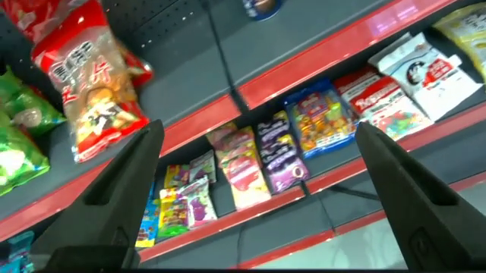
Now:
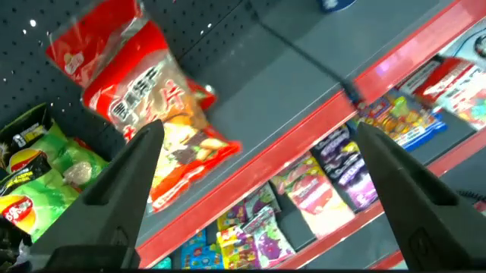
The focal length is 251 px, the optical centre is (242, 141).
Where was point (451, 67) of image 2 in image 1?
[384, 85]
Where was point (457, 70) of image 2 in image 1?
[386, 89]
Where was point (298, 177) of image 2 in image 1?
[235, 156]
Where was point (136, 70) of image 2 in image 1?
[75, 40]
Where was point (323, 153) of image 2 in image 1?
[264, 139]
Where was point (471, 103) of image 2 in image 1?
[388, 121]
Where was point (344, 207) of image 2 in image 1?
[264, 189]
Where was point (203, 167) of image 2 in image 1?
[120, 133]
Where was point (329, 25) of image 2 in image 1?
[247, 32]
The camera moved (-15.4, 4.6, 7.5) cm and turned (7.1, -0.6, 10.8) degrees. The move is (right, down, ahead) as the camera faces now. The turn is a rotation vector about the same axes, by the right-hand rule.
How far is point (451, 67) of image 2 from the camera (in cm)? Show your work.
Same point in image 1: (384, 85)
Lens distortion: small
Without the rotation = (384, 85) rotated by (-7.1, 0.6, -10.8) degrees = (374, 91)
Shift in x = 374 − 451 = -77 px
Pixels from centre = 374 − 242 = 132 px
Depth = (focal length × move right − pixels from centre × move ahead) / shift = (251 × (-15.4) − 132 × 7.5) / (-77) = (-3865.4 − 990) / (-77) = -4855.4 / (-77) = 63.1 cm
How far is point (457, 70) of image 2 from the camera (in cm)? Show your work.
Same point in image 1: (386, 89)
Lens distortion: small
Without the rotation = (386, 89) rotated by (-7.1, 0.6, -10.8) degrees = (377, 95)
Shift in x = 377 − 457 = -80 px
Pixels from centre = 377 − 242 = 135 px
Depth = (focal length × move right − pixels from centre × move ahead) / shift = (251 × (-15.4) − 135 × 7.5) / (-80) = (-3865.4 − 1012.5) / (-80) = -4877.9 / (-80) = 61.0 cm
